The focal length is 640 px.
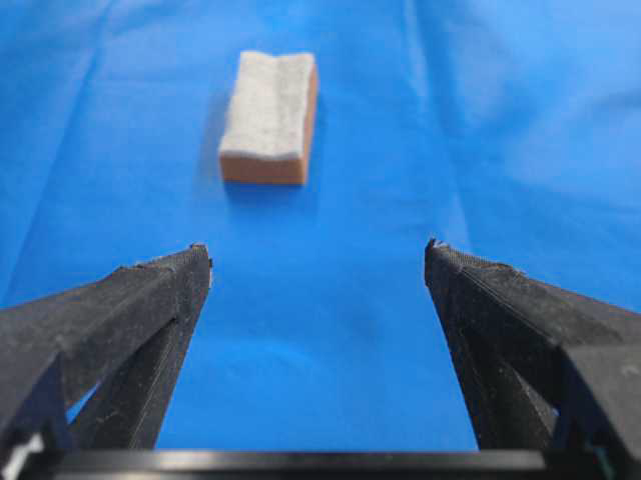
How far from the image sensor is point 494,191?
0.421m

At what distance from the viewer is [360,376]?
1.123ft

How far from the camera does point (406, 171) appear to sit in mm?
435

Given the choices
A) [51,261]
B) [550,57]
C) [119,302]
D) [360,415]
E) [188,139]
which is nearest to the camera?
[119,302]

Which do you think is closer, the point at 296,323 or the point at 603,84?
the point at 296,323

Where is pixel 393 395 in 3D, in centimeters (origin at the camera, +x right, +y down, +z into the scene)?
(4.4, 8.4, 33.5)

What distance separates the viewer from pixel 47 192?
0.423 metres

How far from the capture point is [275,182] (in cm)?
42.8

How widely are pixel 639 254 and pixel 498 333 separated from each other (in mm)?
319

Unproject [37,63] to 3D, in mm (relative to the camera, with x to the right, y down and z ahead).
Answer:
(-218, -138, 509)

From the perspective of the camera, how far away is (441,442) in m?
0.318

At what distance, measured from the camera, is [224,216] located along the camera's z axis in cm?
41.2

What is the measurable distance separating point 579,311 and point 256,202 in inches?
12.78

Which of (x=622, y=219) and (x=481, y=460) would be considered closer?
(x=481, y=460)

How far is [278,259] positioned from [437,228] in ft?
0.334

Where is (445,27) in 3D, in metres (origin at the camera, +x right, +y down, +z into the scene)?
(0.116, -0.178, 0.544)

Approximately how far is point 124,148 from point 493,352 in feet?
1.212

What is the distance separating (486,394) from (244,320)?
9.74 inches

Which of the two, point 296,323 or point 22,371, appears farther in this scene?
point 296,323

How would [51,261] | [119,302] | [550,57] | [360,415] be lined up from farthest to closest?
[550,57] > [51,261] > [360,415] > [119,302]

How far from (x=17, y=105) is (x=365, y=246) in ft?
0.939

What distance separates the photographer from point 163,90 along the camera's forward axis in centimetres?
49.3

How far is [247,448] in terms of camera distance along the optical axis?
320 millimetres
